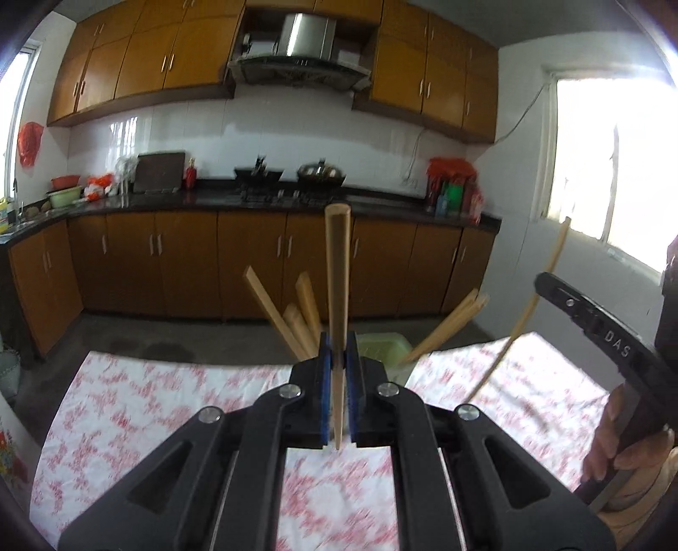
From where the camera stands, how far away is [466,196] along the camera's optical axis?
1.871m

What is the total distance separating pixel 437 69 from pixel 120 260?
8.092 ft

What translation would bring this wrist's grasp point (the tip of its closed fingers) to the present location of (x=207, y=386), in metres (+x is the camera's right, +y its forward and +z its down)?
(-0.221, 0.246, 0.153)

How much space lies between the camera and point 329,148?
5.824 ft

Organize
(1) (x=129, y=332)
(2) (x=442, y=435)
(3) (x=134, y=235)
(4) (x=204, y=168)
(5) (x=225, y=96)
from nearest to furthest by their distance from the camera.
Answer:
1. (2) (x=442, y=435)
2. (3) (x=134, y=235)
3. (1) (x=129, y=332)
4. (5) (x=225, y=96)
5. (4) (x=204, y=168)

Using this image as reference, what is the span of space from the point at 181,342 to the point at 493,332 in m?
2.203

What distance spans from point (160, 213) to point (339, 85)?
1414 millimetres

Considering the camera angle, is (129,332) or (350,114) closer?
(129,332)

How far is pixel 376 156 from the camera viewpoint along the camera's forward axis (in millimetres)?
1879

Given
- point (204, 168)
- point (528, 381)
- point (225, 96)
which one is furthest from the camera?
point (204, 168)

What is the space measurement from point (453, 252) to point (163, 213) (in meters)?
1.853

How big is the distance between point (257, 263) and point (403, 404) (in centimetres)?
143.3

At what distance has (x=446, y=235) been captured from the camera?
1639 mm

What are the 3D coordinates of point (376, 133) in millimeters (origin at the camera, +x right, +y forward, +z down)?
(306, 1802, -1115)

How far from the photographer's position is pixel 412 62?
1277mm

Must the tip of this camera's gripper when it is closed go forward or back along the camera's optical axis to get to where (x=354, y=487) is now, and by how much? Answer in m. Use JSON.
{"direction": "forward", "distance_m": 0.128}

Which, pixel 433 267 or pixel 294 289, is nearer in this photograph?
pixel 294 289

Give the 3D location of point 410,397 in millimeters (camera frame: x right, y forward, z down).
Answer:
(23, 73, 37)

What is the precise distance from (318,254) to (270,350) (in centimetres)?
61.7

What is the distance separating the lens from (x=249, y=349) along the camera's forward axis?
1.385m

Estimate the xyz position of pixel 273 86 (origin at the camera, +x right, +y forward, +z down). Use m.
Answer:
(-0.468, 1.479, -1.381)

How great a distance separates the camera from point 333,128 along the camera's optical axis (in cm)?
171.9

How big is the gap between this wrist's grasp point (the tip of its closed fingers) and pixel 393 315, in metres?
1.744

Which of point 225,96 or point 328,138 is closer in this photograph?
point 225,96

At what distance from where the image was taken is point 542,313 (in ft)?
4.408

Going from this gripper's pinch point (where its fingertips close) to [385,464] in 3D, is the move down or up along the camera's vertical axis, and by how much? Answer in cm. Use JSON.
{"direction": "down", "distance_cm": 23.2}

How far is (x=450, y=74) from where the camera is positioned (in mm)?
1352
